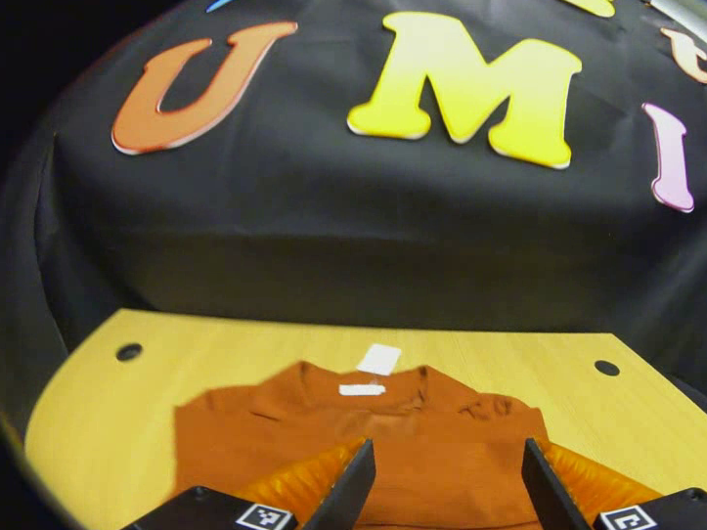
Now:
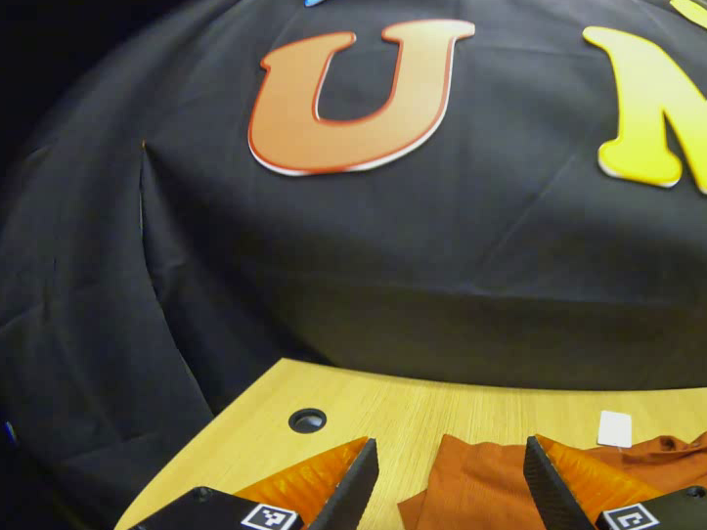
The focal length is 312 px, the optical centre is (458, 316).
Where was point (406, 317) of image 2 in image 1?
[196, 260]
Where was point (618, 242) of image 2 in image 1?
[353, 185]
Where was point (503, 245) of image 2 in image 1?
[258, 195]
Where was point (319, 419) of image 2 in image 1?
[137, 352]
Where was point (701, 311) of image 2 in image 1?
[453, 248]
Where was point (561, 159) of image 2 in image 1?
[319, 125]
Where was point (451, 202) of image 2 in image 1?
[227, 165]
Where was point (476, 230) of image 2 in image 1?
[241, 185]
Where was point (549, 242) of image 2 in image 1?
[293, 189]
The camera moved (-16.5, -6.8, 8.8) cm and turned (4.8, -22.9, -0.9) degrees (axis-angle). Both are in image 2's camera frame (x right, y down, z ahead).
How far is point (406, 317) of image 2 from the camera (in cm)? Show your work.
Same point in image 1: (196, 260)
Lens distortion: too large to triangulate
Depth ≈ 39.1 cm
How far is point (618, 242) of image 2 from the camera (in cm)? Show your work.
Same point in image 1: (353, 185)
Lens distortion: too large to triangulate
Depth ≈ 31.7 cm
